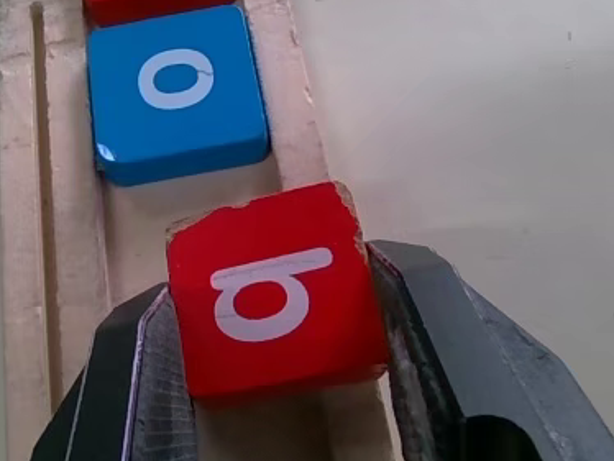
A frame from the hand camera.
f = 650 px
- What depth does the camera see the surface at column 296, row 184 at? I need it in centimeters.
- 12.0 centimeters.
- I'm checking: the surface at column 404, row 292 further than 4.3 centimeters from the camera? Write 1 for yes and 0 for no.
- 1
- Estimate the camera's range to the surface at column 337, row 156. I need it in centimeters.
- 12.9 centimeters.
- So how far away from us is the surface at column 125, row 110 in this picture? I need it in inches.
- 4.6 inches.
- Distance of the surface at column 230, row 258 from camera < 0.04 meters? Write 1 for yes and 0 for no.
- 0
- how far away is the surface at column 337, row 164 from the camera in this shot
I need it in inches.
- 5.1 inches.
